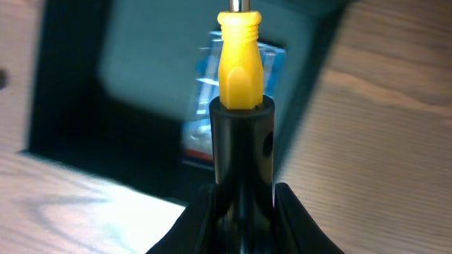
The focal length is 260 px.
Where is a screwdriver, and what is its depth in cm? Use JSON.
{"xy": [241, 110], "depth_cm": 7.4}
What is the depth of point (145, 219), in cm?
29.5
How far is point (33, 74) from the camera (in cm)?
18.1
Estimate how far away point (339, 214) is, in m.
0.286
